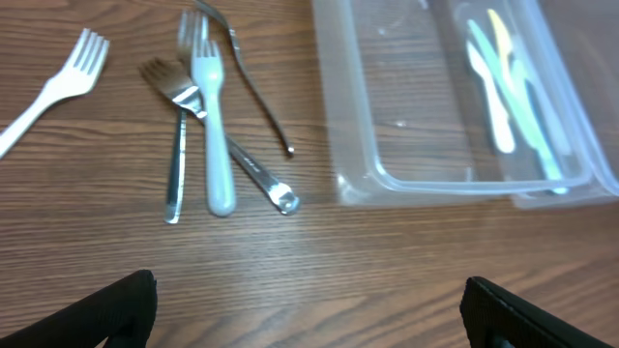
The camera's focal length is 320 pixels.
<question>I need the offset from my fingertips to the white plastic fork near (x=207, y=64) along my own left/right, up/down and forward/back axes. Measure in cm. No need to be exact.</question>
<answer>9 left, 4 up, 21 forward</answer>
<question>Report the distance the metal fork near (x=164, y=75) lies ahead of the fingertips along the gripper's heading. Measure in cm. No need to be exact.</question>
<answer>21</answer>
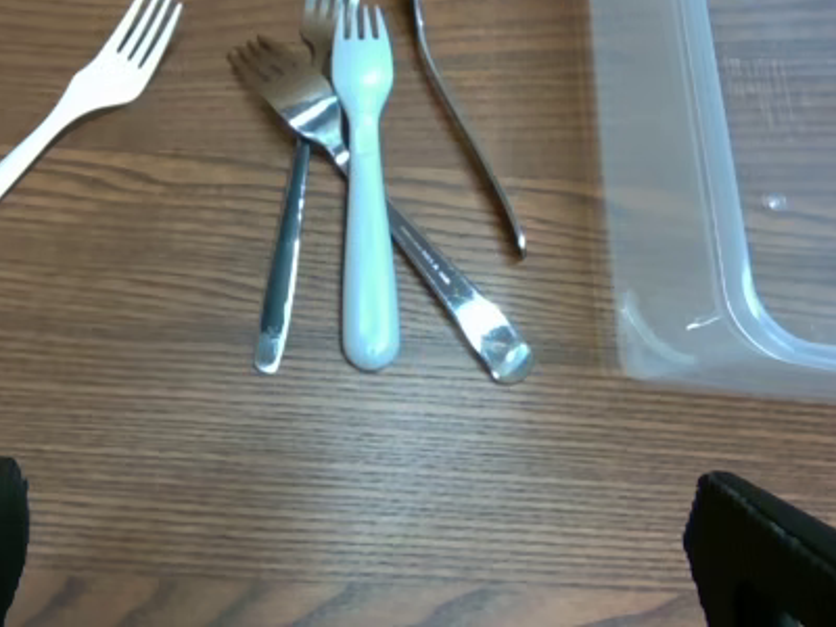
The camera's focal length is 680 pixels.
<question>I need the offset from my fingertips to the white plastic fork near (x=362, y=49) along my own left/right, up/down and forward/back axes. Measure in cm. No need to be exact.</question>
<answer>0 right, 2 up, 22 forward</answer>
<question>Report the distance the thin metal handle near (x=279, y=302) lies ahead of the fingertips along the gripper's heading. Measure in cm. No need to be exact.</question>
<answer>16</answer>
